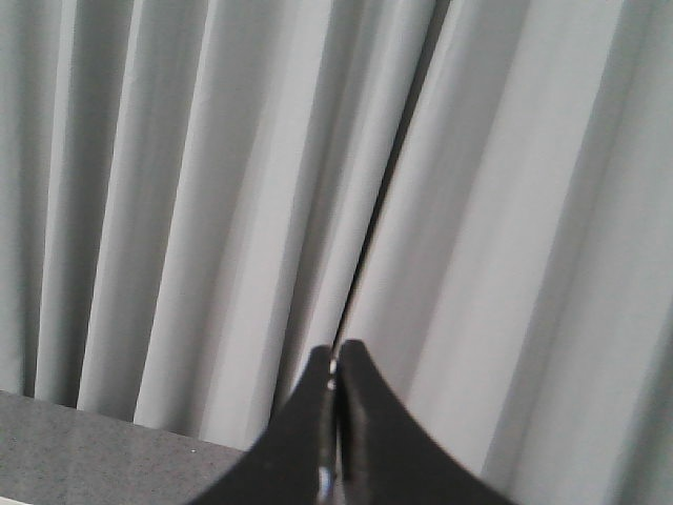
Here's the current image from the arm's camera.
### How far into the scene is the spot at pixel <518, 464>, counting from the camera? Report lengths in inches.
Somewhere near 28.8 in.

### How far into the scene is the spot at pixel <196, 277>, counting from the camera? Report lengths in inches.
Somewhere near 27.8 in.

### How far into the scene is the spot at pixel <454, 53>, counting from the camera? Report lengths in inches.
Somewhere near 24.2 in.

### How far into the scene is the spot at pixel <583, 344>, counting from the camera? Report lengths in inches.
Somewhere near 27.0 in.

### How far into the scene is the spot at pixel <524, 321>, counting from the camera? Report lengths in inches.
Somewhere near 25.8 in.

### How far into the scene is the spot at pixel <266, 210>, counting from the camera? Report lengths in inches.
Somewhere near 26.6 in.

